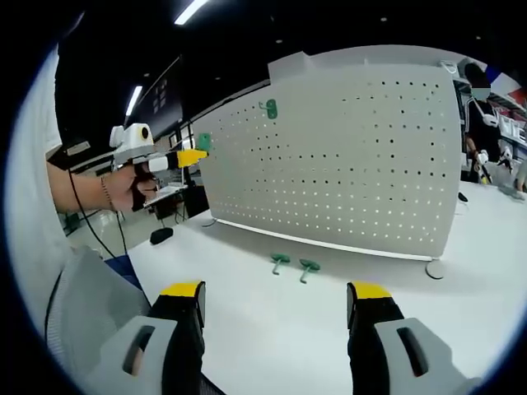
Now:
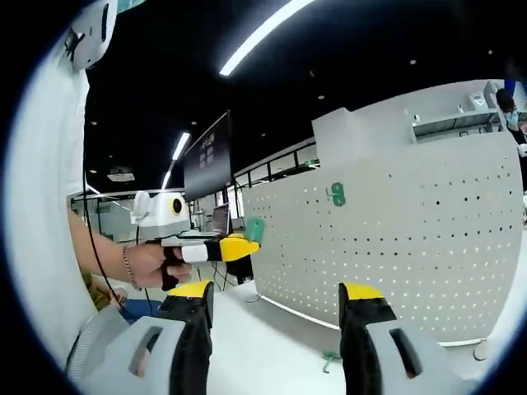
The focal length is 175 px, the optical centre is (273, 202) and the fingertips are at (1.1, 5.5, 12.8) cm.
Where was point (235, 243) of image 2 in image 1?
[189, 153]
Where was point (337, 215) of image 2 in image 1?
[271, 126]
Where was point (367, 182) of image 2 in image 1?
[296, 97]
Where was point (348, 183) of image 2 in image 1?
[280, 100]
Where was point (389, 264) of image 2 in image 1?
[324, 169]
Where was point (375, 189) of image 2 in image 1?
[304, 103]
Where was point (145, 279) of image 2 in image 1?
[120, 199]
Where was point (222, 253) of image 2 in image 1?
[179, 160]
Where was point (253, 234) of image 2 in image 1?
[202, 145]
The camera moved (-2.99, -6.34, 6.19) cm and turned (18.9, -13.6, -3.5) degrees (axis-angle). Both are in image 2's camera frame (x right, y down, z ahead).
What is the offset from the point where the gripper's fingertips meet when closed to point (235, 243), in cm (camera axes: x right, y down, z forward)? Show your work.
In image 1: (189, 153)
Lens distortion: too large to triangulate
Estimated depth ~ 20.6 cm
Right of the camera ~ -4.5 cm
Down from the camera ~ 5.1 cm
Offset = (right, down, depth) - fingertips = (-4.5, 5.1, 20.6) - (1.1, 5.5, 12.8) = (-5.6, -0.4, 7.8) cm
Between the fingers? no
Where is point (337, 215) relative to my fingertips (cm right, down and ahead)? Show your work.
In image 1: (271, 126)
Lens distortion: too large to triangulate
Estimated depth ~ 31.5 cm
Right of the camera ~ 12.1 cm
Down from the camera ~ 2.4 cm
Offset = (right, down, depth) - fingertips = (12.1, 2.4, 31.5) - (1.1, 5.5, 12.8) = (11.0, -3.1, 18.7) cm
Between the fingers? no
